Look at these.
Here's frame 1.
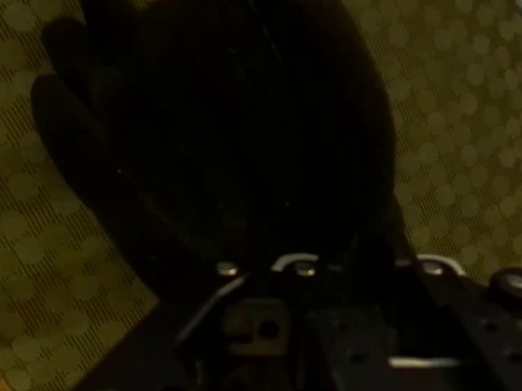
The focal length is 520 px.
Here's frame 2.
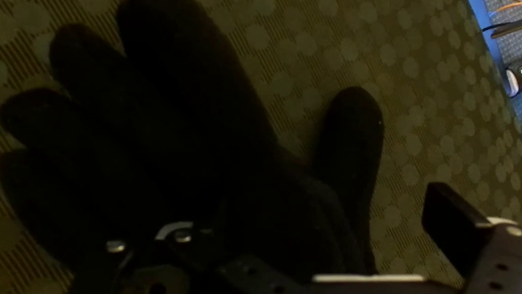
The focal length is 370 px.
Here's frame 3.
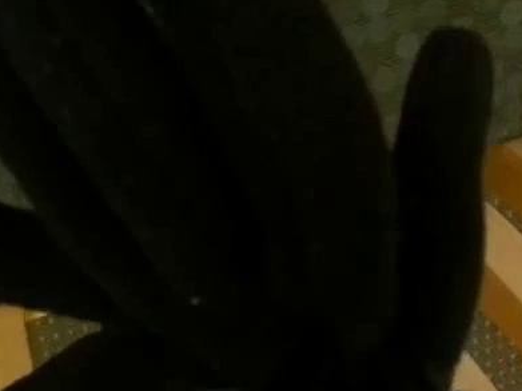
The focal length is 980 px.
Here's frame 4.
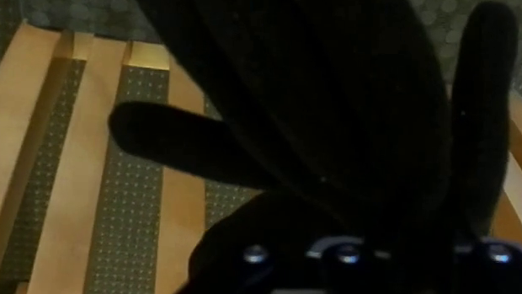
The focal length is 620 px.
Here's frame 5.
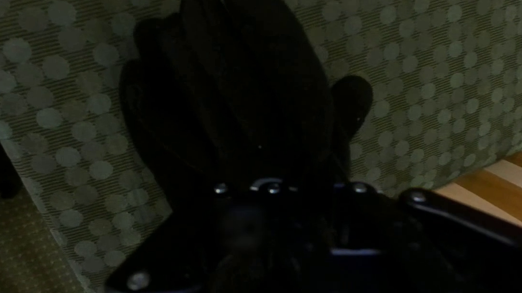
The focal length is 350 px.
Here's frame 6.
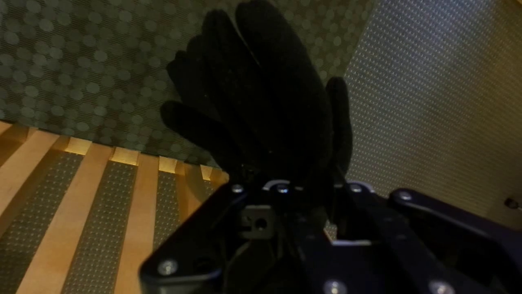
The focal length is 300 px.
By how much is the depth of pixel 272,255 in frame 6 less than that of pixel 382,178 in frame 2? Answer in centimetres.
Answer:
10.9 centimetres
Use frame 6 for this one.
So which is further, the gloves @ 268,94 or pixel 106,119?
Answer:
pixel 106,119
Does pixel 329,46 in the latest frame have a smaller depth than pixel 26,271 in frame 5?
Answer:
yes
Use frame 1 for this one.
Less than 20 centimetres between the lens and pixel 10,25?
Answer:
no
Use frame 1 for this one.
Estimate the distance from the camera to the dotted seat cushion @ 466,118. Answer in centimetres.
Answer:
33.4 centimetres
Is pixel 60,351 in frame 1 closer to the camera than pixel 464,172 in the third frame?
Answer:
no
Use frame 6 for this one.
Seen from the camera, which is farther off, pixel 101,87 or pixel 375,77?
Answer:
pixel 375,77
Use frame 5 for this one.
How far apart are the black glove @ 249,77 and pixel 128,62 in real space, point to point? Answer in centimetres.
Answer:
9.0 centimetres
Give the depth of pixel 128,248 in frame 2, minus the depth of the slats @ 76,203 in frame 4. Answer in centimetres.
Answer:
-26.2 centimetres
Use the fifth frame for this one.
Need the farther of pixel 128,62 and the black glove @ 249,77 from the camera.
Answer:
pixel 128,62
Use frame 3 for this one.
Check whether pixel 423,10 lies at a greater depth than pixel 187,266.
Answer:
yes
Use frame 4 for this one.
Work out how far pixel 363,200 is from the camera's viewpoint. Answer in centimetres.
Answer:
16.0 centimetres
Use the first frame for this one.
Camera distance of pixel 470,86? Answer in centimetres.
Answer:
33.4 centimetres
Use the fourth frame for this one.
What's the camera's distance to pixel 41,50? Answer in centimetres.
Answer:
48.9 centimetres
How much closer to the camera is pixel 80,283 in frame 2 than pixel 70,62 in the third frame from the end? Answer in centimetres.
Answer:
41.6 centimetres
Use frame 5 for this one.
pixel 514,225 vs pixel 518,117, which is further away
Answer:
pixel 518,117
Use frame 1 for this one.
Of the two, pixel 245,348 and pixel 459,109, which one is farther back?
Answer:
pixel 459,109
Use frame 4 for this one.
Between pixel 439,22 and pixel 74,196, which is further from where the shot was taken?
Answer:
pixel 439,22
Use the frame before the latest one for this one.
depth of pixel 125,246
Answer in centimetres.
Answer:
24.7 centimetres
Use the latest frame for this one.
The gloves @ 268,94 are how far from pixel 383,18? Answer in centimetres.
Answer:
125.8 centimetres
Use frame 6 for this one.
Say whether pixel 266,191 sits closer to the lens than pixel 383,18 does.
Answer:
yes
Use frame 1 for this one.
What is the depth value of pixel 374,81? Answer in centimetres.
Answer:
15.3 centimetres
